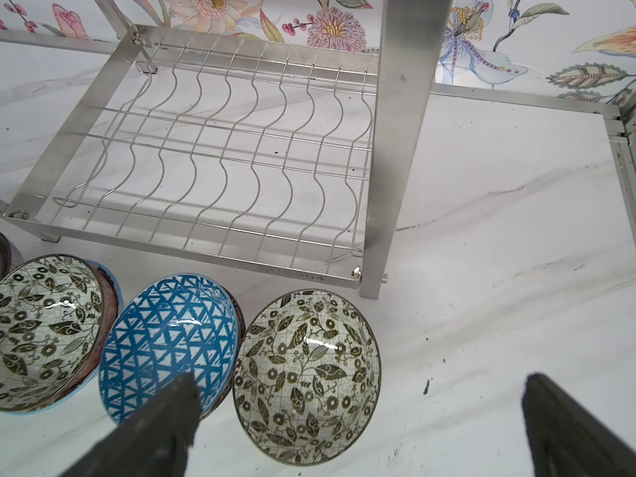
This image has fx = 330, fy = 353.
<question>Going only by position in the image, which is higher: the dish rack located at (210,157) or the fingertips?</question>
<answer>The dish rack located at (210,157) is higher in the image.</answer>
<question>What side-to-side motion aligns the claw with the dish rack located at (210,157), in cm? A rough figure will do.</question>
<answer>Centering the tool tip on the dish rack located at (210,157) calls for a sideways translation of 19 cm left.</answer>
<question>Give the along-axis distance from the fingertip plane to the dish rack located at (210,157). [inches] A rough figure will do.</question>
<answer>To be level with the dish rack located at (210,157), the gripper must still advance 14 in.</answer>
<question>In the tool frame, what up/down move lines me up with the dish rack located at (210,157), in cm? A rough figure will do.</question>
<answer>The up/down move of the end effector in its own frame that lines it up with the dish rack located at (210,157) is 6 cm down.</answer>
